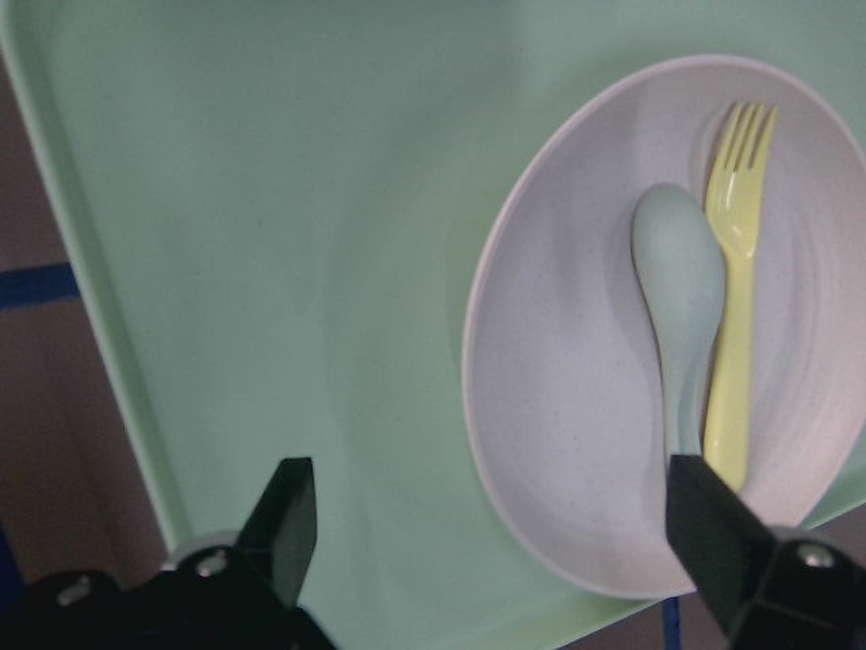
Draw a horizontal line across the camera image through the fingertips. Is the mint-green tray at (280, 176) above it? Yes.
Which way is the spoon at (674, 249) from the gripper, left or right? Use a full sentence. Horizontally, the spoon is offset from the gripper to the right.
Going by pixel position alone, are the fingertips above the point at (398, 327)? No.
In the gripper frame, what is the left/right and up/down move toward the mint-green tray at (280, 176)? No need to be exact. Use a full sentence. Aligning the claw with the mint-green tray at (280, 176) in the gripper's frame takes 6 centimetres to the left and 7 centimetres up.
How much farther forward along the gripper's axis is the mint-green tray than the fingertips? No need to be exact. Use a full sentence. The gripper's remaining advance to be level with the mint-green tray is 6 centimetres.
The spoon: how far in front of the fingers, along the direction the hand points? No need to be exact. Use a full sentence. The gripper's remaining advance to be level with the spoon is 9 centimetres.
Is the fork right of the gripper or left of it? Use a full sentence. Compared with the jaws, the fork is off to the right.
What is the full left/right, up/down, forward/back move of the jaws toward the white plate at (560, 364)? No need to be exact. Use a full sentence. The end effector reaches the white plate with its fingertips after moving 3 centimetres to the right, 0 centimetres up and 9 centimetres forward.
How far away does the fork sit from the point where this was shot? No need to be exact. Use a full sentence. The distance from the camera to the fork is 24 centimetres.
